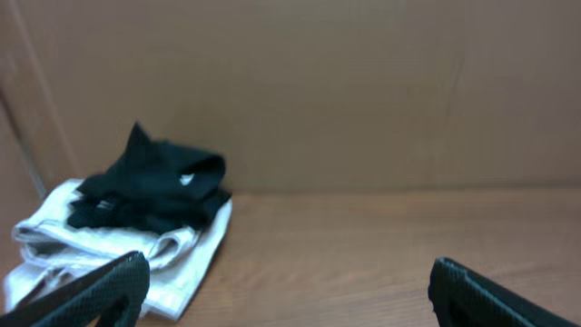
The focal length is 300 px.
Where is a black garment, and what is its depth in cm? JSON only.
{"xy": [138, 198], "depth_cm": 42.1}
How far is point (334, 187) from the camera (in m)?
0.695
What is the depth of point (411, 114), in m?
0.615
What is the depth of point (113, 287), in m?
0.077
